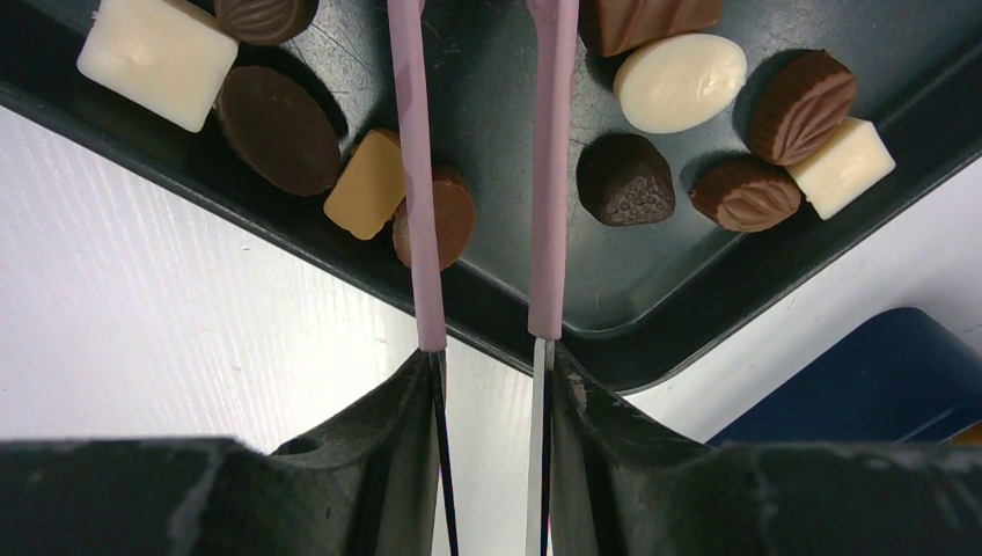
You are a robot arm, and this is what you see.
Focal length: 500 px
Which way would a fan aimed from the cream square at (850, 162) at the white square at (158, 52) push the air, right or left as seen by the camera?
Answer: left
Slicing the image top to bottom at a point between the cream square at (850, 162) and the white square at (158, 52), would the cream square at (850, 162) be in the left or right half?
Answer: right
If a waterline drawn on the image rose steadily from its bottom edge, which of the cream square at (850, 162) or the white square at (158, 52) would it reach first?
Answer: the cream square
